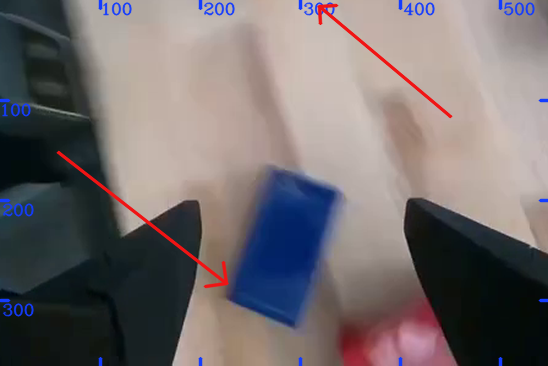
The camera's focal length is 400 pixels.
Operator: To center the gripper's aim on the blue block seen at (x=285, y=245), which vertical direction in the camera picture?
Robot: down
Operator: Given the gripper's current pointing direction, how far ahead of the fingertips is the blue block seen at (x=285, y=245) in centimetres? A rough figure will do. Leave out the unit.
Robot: 5
